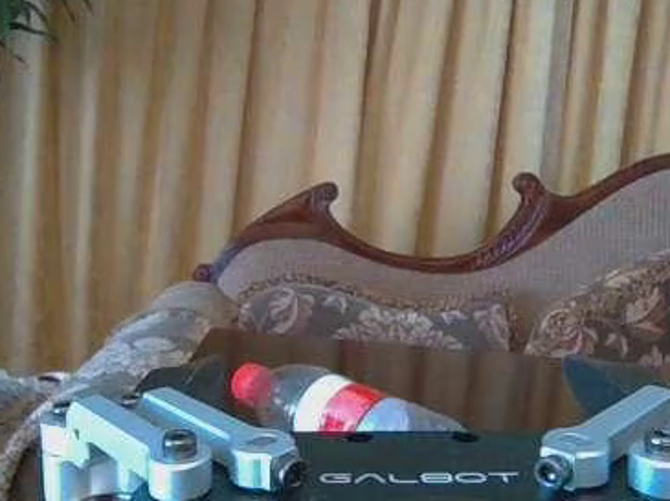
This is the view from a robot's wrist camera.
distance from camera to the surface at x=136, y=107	249.1 cm.
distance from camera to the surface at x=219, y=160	252.5 cm.
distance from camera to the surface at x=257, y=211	254.8 cm.
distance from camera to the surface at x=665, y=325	175.3 cm.
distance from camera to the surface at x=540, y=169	245.2 cm.
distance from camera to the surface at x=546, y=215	203.2 cm.
